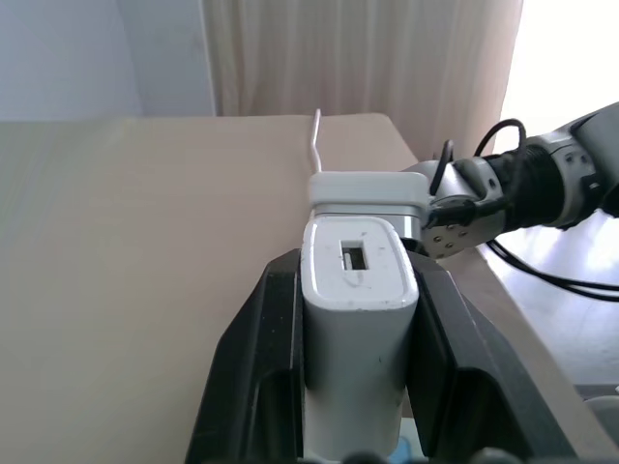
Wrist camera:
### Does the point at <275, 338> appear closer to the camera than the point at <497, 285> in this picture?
yes

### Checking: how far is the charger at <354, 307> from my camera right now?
68 mm

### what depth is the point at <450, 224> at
242 mm

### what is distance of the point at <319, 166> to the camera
462 mm

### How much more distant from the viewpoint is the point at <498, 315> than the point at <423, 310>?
187 mm

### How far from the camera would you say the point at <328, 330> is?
70 mm

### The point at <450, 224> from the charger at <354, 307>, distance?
194 mm

